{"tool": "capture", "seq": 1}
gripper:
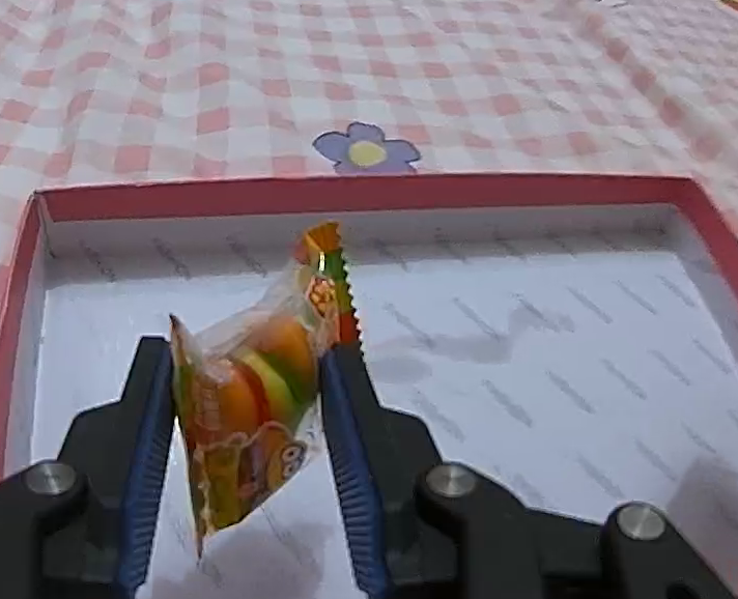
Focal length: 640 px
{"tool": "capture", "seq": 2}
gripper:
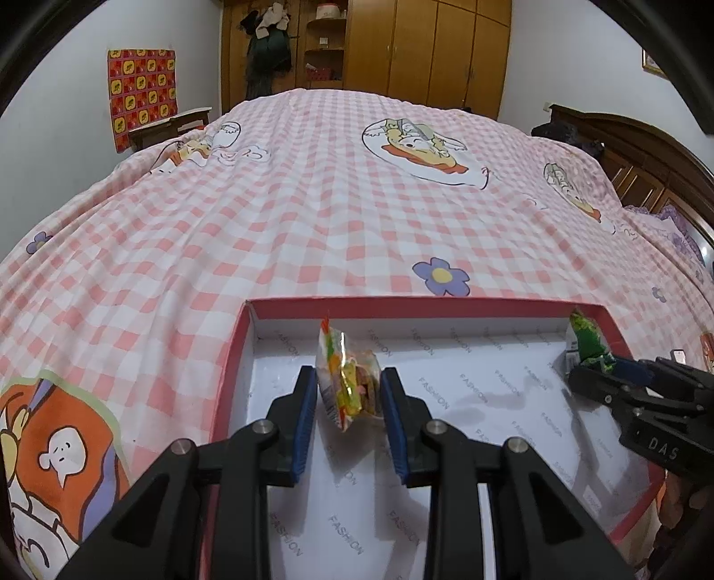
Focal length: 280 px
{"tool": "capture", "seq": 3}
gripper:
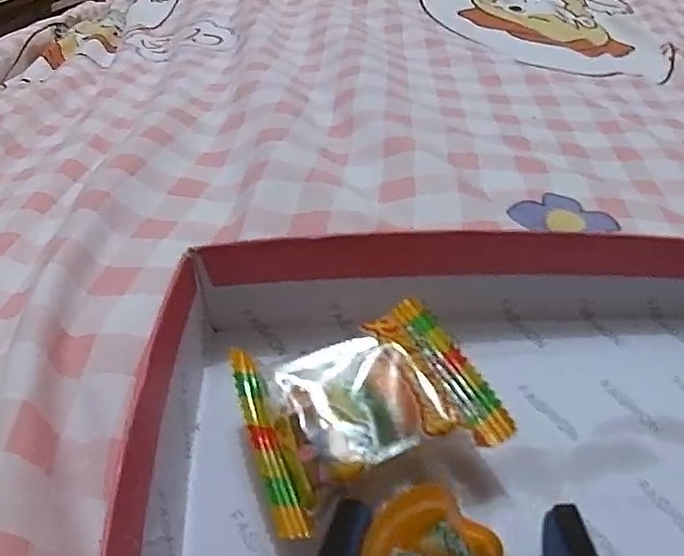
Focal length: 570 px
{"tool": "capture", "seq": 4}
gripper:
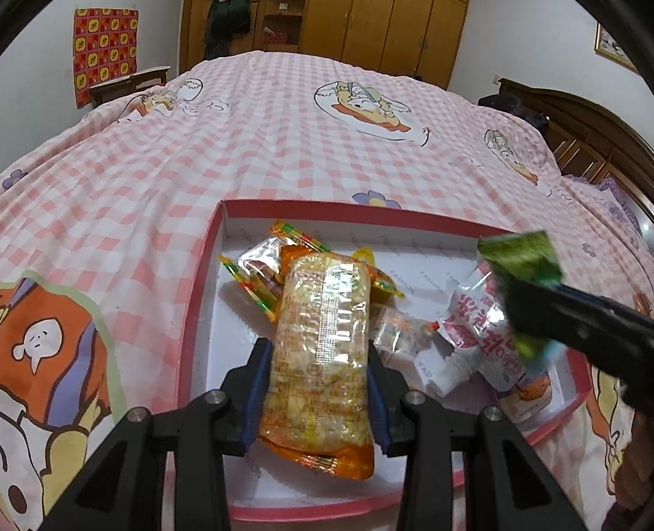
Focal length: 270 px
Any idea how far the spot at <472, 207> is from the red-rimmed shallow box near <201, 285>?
33.9 centimetres.
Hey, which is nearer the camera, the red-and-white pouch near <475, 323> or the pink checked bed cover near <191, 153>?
The red-and-white pouch.
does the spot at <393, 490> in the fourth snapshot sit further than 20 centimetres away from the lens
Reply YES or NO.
NO.
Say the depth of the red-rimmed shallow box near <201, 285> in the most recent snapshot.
12.6 centimetres.
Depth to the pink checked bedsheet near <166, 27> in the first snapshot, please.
33.0 centimetres.
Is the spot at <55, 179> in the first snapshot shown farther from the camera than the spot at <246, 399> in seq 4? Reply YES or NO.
YES.
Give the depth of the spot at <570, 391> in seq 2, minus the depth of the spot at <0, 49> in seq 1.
-14.0 centimetres.
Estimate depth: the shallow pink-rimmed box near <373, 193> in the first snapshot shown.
22.3 centimetres.
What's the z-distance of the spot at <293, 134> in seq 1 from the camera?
28.6 centimetres.
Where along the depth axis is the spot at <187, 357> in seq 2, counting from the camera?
13.2 centimetres.
